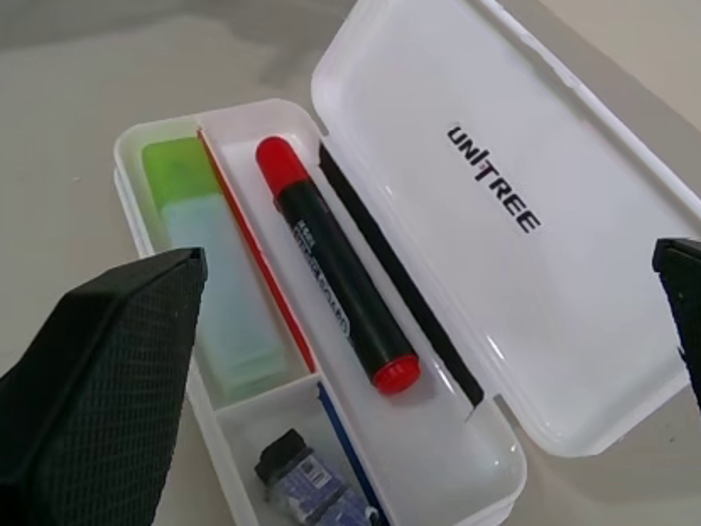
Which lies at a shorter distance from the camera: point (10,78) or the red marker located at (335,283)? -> the red marker located at (335,283)
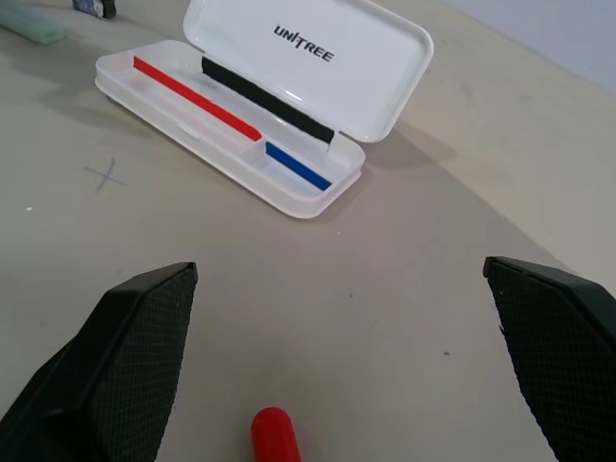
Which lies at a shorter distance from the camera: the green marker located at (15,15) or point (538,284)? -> point (538,284)
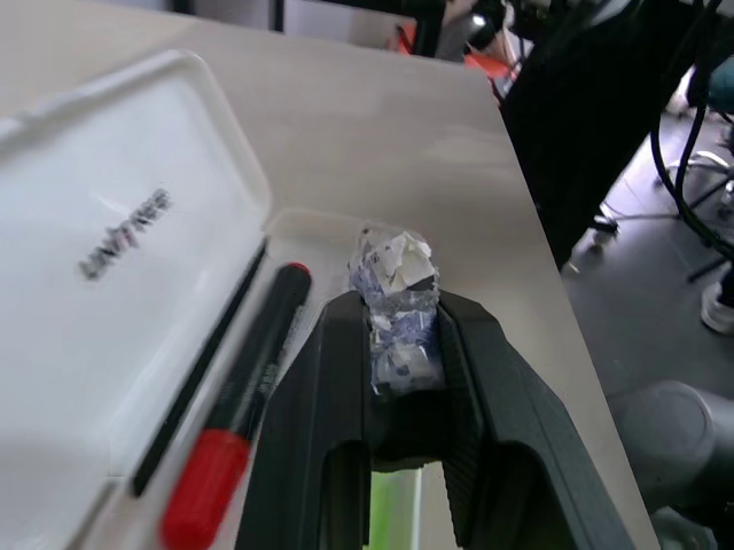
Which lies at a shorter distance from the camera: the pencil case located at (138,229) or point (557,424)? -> point (557,424)
